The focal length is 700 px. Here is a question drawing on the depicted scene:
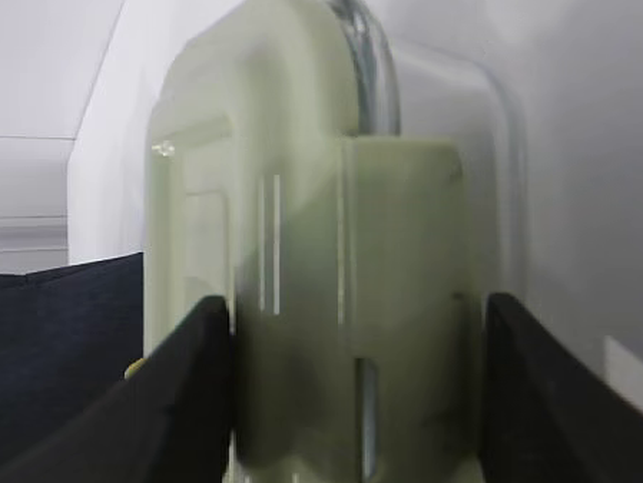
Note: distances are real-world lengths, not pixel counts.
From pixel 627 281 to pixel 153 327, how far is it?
0.352 ft

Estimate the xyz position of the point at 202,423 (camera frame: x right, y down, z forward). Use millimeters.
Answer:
(-16, 24, 97)

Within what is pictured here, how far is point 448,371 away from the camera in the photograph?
0.108 metres

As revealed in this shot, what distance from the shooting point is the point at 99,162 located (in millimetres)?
708

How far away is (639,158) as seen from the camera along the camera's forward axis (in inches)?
4.64

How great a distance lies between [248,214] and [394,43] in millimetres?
94

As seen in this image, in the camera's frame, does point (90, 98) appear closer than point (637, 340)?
No

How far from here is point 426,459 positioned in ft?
0.347

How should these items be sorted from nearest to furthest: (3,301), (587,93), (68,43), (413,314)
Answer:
(413,314) → (587,93) → (3,301) → (68,43)

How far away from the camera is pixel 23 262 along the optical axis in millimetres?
1163

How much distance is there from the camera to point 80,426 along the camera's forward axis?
8.2 centimetres

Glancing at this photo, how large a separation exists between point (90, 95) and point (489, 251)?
0.673 metres

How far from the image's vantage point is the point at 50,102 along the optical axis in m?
0.747

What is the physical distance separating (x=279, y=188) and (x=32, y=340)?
33.2cm

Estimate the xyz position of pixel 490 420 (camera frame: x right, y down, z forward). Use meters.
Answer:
(0.026, 0.027, 0.108)

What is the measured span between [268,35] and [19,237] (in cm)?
114.1

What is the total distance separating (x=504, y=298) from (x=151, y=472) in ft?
0.206

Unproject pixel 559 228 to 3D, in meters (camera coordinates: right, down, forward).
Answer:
(0.047, -0.003, 0.136)

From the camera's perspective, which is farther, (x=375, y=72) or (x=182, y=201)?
(x=182, y=201)

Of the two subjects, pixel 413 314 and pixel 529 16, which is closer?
pixel 413 314

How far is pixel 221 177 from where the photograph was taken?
0.133 meters

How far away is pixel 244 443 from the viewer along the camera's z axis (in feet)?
0.382

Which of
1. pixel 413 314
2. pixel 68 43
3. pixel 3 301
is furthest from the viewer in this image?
pixel 68 43
